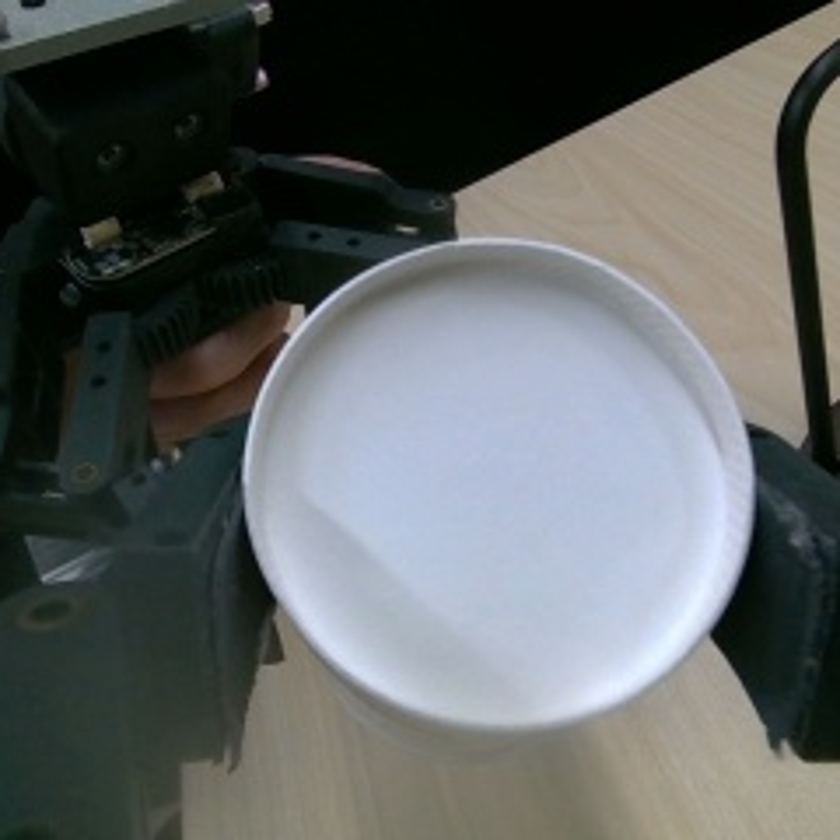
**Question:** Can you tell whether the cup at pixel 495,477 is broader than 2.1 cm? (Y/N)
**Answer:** Y

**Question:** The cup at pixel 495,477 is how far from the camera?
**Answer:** 8.0 cm

